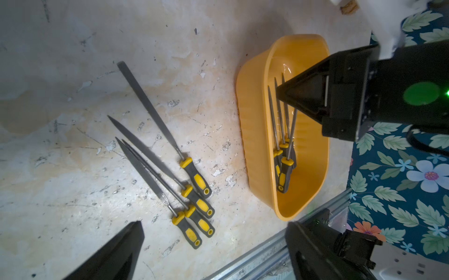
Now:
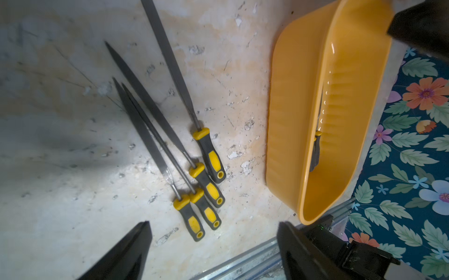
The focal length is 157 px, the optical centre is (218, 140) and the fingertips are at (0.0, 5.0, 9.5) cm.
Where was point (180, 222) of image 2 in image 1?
[180, 235]
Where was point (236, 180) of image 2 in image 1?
[223, 192]
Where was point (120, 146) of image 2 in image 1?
[126, 183]
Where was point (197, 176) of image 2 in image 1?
[187, 195]
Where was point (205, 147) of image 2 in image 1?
[190, 172]
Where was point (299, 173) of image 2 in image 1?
[269, 179]
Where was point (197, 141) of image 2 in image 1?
[183, 168]
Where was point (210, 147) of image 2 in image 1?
[195, 171]
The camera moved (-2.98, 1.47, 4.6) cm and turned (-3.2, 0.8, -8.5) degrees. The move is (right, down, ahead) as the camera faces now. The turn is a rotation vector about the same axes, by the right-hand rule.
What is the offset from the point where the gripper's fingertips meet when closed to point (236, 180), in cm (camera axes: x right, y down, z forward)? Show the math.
In image 1: (223, 192)
Lens distortion: small
With the camera's turn undone = (223, 192) rotated by (3.2, -0.8, 8.5) degrees = (214, 182)
Shift in x = 214 - 236 = -22 px
Pixels from centre = 214 - 218 = -4 px
Depth = (focal length × move right - pixels from centre × move ahead) / shift = (157 × (-2.98) - (-4) × 4.6) / (-22) = (-467.86 - (-18.4)) / (-22) = -449.46 / (-22) = 20.4 cm
Right of the camera ≈ 2.4 cm
Down from the camera ≈ 4.8 cm
Offset = (right, down, depth) - fingertips = (2.4, 4.8, 20.4) - (0.0, 5.0, 9.5) = (2.4, -0.2, 10.9) cm
If I closed now, would that point be between the fingertips? no
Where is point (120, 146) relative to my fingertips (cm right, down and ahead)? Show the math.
In image 1: (126, 183)
Lens distortion: small, but non-square pixels can throw off triangulation
Depth ≈ 12.5 cm
Right of the camera = (x - centre x) × depth / focal length = (120 - 218) × 12.5 / 157 = -7.8 cm
Down from the camera = (y - centre y) × depth / focal length = (146 - 140) × 12.5 / 157 = 0.5 cm
Offset = (right, down, depth) - fingertips = (-7.8, 0.5, 12.5) - (0.0, 5.0, 9.5) = (-7.8, -4.5, 3.0) cm
If I closed now, would that point be between the fingertips? no
